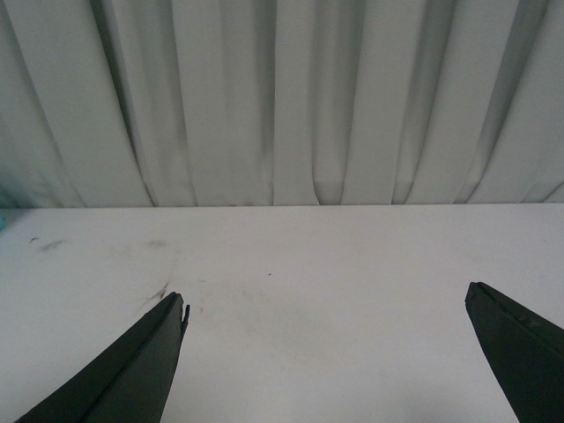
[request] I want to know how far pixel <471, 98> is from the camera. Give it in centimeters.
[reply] The depth is 51.6 centimeters.
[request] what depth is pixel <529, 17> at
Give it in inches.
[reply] About 19.1 inches.
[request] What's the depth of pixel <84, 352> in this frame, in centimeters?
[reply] Pixel <84, 352> sits about 39.8 centimeters away.
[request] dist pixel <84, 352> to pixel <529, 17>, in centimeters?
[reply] approx 72.3 centimeters
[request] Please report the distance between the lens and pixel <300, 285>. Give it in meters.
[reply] Roughly 0.490 meters from the viewpoint.
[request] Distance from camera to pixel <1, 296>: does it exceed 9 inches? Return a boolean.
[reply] True
